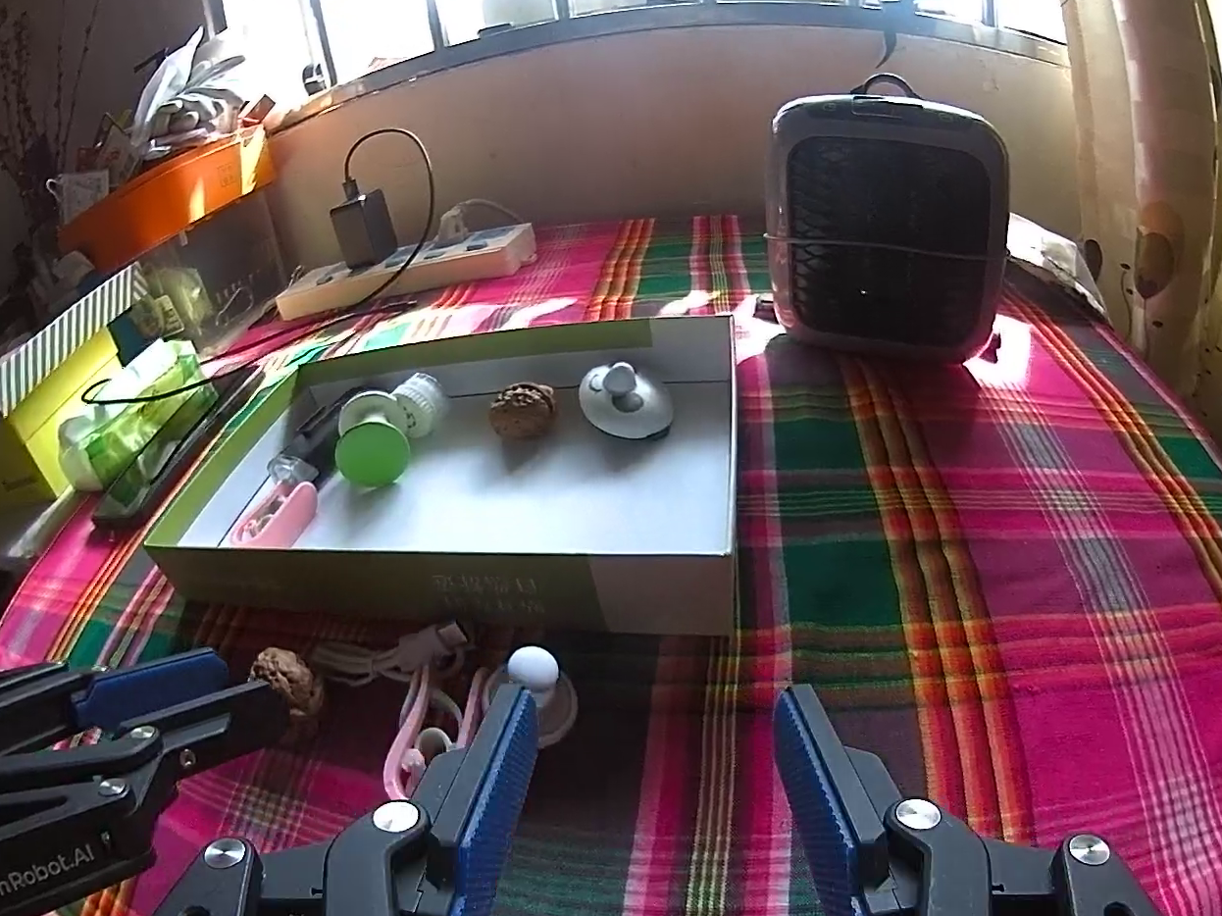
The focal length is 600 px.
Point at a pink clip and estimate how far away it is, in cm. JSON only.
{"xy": [275, 524], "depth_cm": 21.6}
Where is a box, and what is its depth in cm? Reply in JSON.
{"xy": [569, 529], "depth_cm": 21.7}
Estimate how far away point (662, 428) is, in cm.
24.7
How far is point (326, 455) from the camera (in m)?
0.258
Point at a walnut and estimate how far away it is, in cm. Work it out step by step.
Location: (526, 409)
Opposite edges: (489, 410), (555, 410)
Size in pixels = 555 - 489 = 66 px
Real size ≈ 2.8 cm
Distance = focal length × real size / size in pixels = 600 × 2.8 / 66 = 25.5 cm
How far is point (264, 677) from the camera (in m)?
0.152
